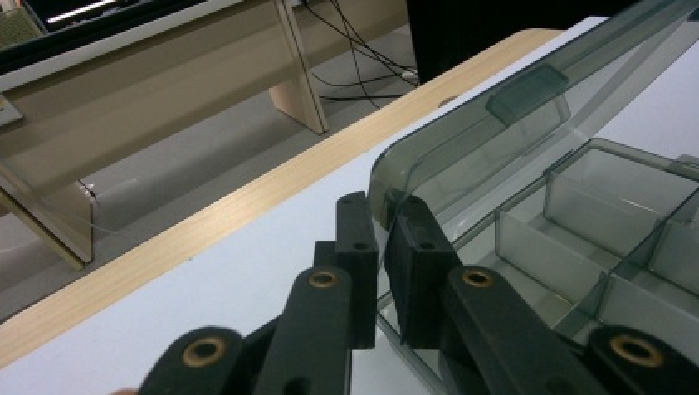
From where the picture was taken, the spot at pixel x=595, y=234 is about 0.22 meters away.
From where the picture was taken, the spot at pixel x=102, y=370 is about 0.24 meters away.
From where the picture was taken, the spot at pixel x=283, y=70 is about 1.57 meters away.
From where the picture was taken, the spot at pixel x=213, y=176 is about 1.72 meters away.
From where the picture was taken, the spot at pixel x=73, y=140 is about 1.24 meters away.
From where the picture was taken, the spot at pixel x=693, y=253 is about 0.18 meters away.
